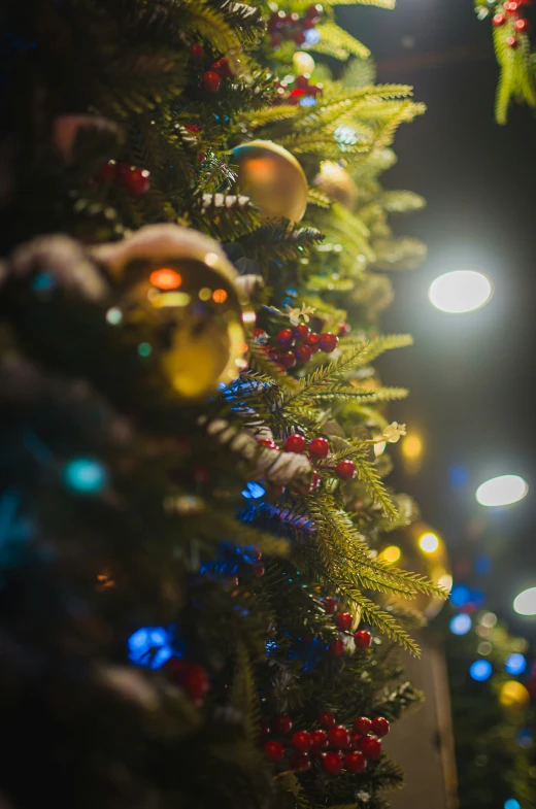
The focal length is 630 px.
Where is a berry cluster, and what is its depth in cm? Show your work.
Pixel: (327, 743)
Opposite edges: (264, 744), (380, 742)
Size in the image = sqrt((380 - 264)^2 + (744 - 742)^2) = 116 px
Real size ≈ 7.3 cm
Depth = focal length * real size / size in the image = 630 * 7.3 / 116 = 39.6 cm
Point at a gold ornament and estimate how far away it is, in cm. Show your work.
Pixel: (183, 303)
Opposite edges: (140, 229), (227, 383)
Size in the image = sqrt((227 - 140)^2 + (383 - 229)^2) = 177 px
Real size ≈ 7.9 cm
Depth = focal length * real size / size in the image = 630 * 7.9 / 177 = 28.1 cm
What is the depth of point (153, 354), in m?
0.269
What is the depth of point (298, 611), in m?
0.426
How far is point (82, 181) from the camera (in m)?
0.309
